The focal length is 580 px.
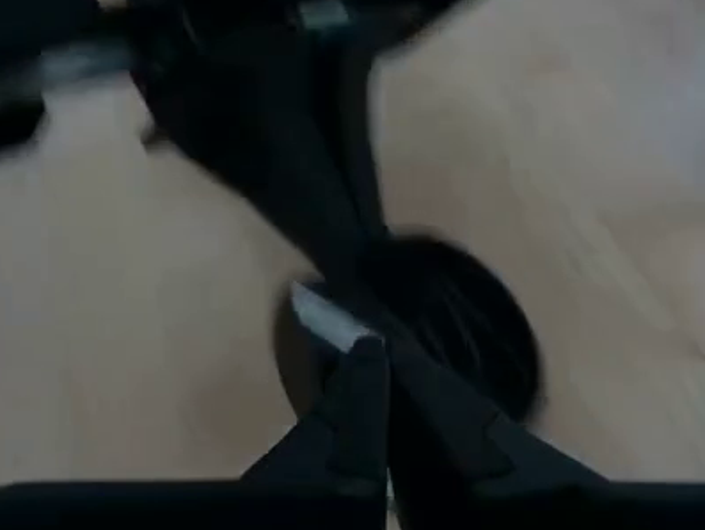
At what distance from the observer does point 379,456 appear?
0.064 metres

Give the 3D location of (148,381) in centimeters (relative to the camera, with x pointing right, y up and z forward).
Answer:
(-7.6, -4.3, 21.2)

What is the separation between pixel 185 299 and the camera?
0.753 feet

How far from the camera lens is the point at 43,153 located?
284 millimetres

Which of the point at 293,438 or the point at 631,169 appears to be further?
the point at 631,169

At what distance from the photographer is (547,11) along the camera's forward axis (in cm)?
31.1

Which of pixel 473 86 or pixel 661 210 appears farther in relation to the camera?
pixel 473 86

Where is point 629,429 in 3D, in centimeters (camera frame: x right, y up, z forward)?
(8.9, -5.3, 19.0)

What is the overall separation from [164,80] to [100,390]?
0.122 meters

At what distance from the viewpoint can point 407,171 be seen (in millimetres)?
260

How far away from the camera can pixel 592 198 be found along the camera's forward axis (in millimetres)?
242

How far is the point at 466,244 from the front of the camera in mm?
236

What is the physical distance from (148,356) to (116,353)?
1.3cm

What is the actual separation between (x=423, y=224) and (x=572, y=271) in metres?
0.061

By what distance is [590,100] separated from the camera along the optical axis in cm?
27.3

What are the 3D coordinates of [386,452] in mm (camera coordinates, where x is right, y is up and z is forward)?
(4, -21, 66)

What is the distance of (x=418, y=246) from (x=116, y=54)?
9.3cm

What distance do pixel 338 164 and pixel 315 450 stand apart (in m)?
0.116

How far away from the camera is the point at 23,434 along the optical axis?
0.674 ft

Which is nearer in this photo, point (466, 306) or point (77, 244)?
point (466, 306)

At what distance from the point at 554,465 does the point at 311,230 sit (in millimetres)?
114

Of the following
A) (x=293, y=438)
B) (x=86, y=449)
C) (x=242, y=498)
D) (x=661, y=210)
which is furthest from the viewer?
(x=661, y=210)

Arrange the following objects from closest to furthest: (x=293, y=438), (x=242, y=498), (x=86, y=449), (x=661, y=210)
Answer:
(x=242, y=498)
(x=293, y=438)
(x=86, y=449)
(x=661, y=210)
